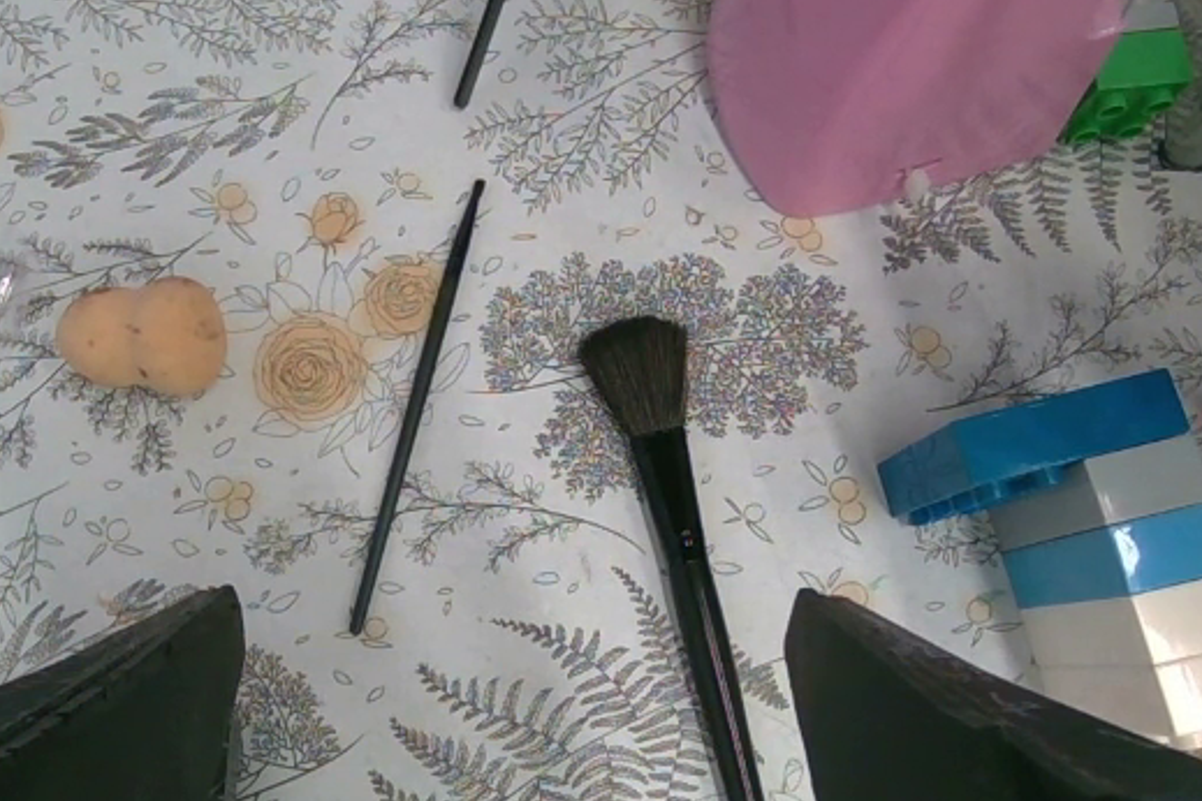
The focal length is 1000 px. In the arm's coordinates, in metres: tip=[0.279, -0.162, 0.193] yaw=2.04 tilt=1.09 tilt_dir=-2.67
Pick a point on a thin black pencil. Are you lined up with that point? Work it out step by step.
Thin black pencil: pixel (464, 228)
Where the gripper would land if lowered straight down: (519, 668)
Gap right in the picture ~ -0.020 m
Gap up in the picture ~ 0.153 m
Picture right, in the arm's axes = (cos(yaw), sin(yaw)) = (cos(2.04), sin(2.04)) = (-0.452, 0.892)
Picture up, in the arm's axes = (-sin(yaw), cos(yaw)) = (-0.892, -0.452)
Move = gap right * picture right + gap up * picture up = -0.020 * (-0.452, 0.892) + 0.153 * (-0.892, -0.452) = (-0.127, -0.087) m
New position = tip + move = (0.279, -0.162) + (-0.127, -0.087) = (0.152, -0.249) m
Length of the move = sqrt((-0.127)**2 + (-0.087)**2) = 0.154 m
Lined up (within 0.02 m)? 0.154 >= 0.02, so no
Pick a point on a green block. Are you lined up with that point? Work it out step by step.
Green block: pixel (1147, 70)
Where the gripper would land if lowered straight down: (519, 668)
Gap right in the picture ~ 0.207 m
Gap up in the picture ~ 0.192 m
Picture right, in the arm's axes = (cos(yaw), sin(yaw)) = (cos(2.04), sin(2.04)) = (-0.452, 0.892)
Picture up, in the arm's axes = (-sin(yaw), cos(yaw)) = (-0.892, -0.452)
Move = gap right * picture right + gap up * picture up = 0.207 * (-0.452, 0.892) + 0.192 * (-0.892, -0.452) = (-0.265, 0.098) m
New position = tip + move = (0.279, -0.162) + (-0.265, 0.098) = (0.014, -0.064) m
Length of the move = sqrt((-0.265)**2 + 0.098**2) = 0.283 m
Lined up (within 0.02 m)? 0.283 >= 0.02, so no
